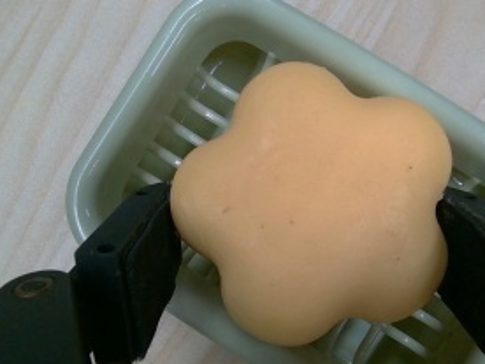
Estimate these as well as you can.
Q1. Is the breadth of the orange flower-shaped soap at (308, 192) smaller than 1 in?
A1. no

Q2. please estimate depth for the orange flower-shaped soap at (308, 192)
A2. Around 8 cm.

